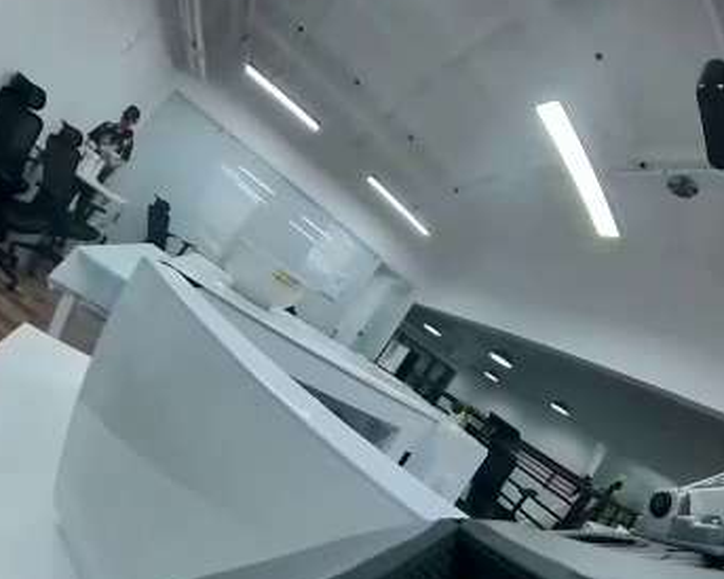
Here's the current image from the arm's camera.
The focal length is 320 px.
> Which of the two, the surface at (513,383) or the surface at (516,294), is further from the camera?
surface at (513,383)
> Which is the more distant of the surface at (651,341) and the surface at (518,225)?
surface at (518,225)
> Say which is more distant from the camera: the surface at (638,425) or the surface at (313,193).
surface at (313,193)
